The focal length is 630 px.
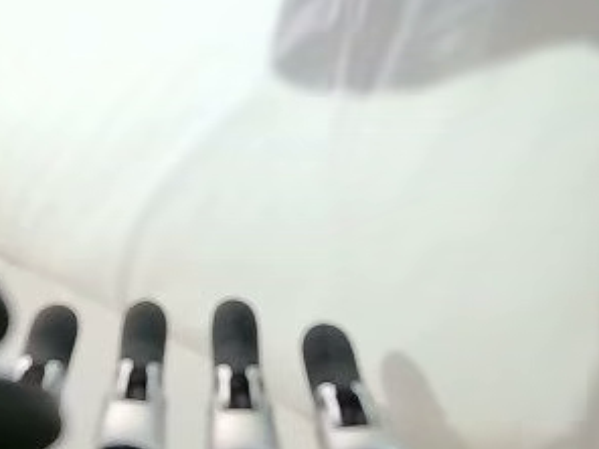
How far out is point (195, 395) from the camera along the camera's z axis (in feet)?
1.174

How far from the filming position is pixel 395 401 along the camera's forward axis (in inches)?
11.14

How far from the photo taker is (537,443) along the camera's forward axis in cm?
26.4

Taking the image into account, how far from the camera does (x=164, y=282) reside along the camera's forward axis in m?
0.347

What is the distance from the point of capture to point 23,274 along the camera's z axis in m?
0.469
